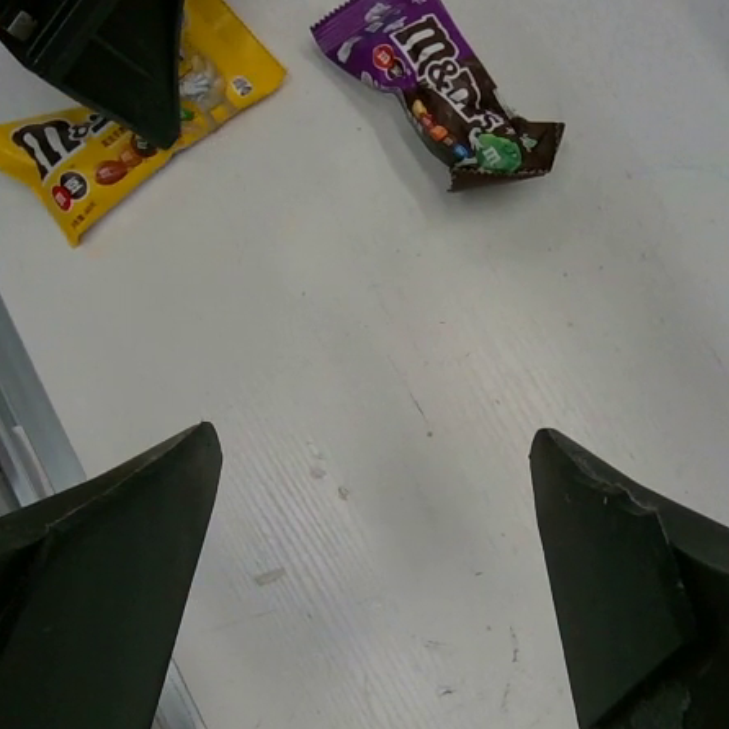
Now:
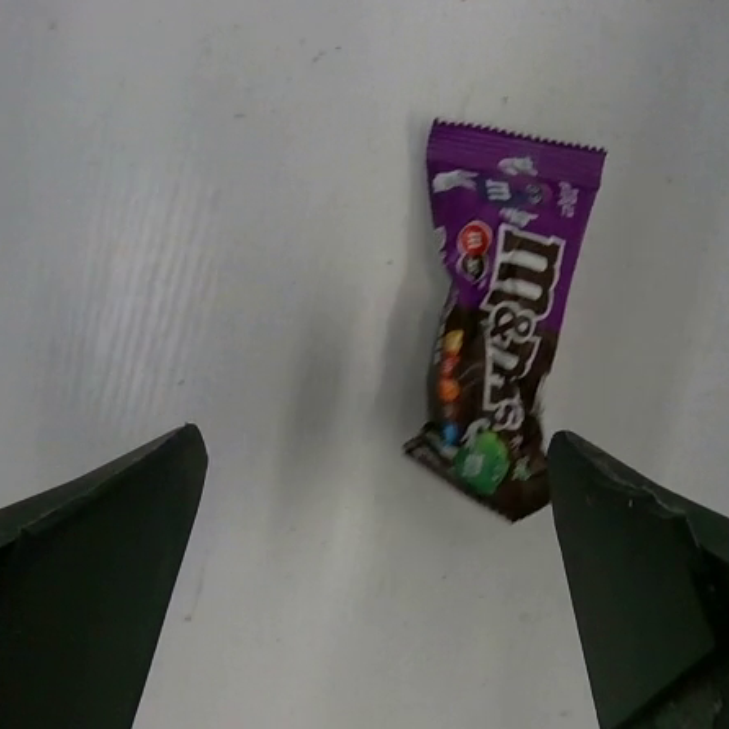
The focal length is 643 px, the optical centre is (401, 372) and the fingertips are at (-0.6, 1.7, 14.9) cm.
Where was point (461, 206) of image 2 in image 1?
[362, 51]
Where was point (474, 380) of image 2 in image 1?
[448, 114]
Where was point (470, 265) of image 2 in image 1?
[394, 71]
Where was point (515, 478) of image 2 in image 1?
[528, 148]
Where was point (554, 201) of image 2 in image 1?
[410, 3]
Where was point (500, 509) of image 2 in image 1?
[535, 169]
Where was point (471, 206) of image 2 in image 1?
[367, 45]
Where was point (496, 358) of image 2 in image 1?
[453, 99]
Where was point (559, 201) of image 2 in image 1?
[412, 1]
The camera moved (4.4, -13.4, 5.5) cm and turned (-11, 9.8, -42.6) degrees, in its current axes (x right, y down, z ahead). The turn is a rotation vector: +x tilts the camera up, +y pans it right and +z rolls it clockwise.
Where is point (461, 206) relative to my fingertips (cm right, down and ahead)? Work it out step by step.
In image 1: (362, 51)
Lens distortion: small
With the camera's turn undone = (362, 51) rotated by (11, -9.8, 42.6) degrees = (552, -80)
Parallax in y = -80 - 206 = -286 px
Pixels from centre = -80 - 372 = -452 px
Depth = (focal length * move down - pixels from centre * move ahead) / parallax = (643 * (-13.4) - (-452) * 5.5) / (-286) = (-8616.2 - (-2486)) / (-286) = -6130.2 / (-286) = 21.4 cm
Right of the camera = (x - centre x) * depth / focal length = (461 - 401) * 21.4 / 643 = 2.0 cm
Down from the camera = (y - centre y) * depth / focal length = (206 - 372) * 21.4 / 643 = -5.5 cm
From the fingertips = (right, down, depth) - fingertips = (2.0, -5.5, 21.4) - (-0.6, 1.7, 14.9) = (2.6, -7.2, 6.5) cm
Between the fingers? no
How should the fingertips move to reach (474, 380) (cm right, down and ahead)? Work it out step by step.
In image 1: (448, 114)
Lens distortion: small
With the camera's turn undone = (448, 114) rotated by (11, -9.8, 42.6) degrees = (566, 47)
Parallax in y = 47 - 380 = -333 px
Pixels from centre = 47 - 372 = -325 px
Depth = (focal length * move down - pixels from centre * move ahead) / parallax = (643 * (-13.4) - (-325) * 5.5) / (-333) = (-8616.2 - (-1787.5)) / (-333) = -6828.7 / (-333) = 20.5 cm
Right of the camera = (x - centre x) * depth / focal length = (474 - 401) * 20.5 / 643 = 2.3 cm
Down from the camera = (y - centre y) * depth / focal length = (380 - 372) * 20.5 / 643 = 0.3 cm
From the fingertips = (right, down, depth) - fingertips = (2.3, 0.3, 20.5) - (-0.6, 1.7, 14.9) = (2.9, -1.4, 5.6) cm
Between the fingers? no
